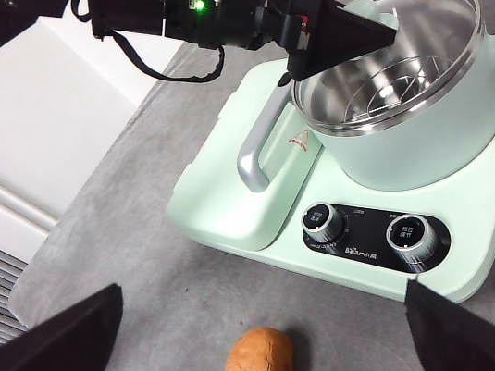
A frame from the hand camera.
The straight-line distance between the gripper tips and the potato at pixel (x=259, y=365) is 10.4 in.
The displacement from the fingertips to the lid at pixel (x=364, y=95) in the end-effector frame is 3.5 in right, 0.8 in up and 10.6 in forward.
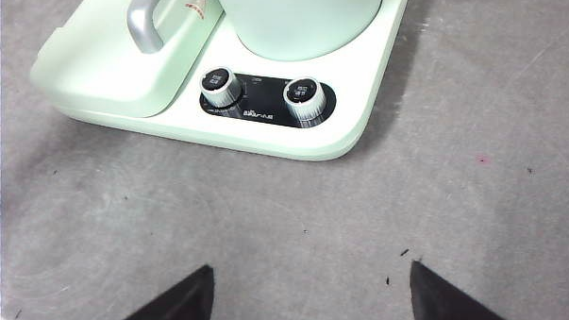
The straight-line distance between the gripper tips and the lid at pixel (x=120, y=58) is 14.6 in.
